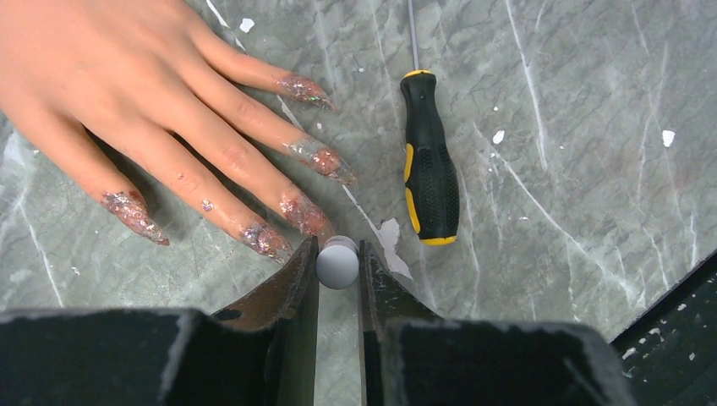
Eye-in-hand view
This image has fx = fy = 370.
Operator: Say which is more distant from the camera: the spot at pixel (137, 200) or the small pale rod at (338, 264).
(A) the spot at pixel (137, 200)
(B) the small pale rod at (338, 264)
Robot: (A)
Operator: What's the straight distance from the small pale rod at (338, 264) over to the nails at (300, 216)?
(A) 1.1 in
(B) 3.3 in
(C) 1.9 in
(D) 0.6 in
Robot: (C)
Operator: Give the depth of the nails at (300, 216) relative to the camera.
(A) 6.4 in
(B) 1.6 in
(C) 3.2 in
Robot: (A)
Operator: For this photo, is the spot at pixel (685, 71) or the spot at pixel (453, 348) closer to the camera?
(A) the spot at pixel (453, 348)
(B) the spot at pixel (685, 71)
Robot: (A)
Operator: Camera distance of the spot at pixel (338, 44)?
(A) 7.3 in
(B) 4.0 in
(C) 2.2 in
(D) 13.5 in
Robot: (A)
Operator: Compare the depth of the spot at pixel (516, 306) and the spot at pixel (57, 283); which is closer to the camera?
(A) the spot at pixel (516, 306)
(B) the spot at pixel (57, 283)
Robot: (B)
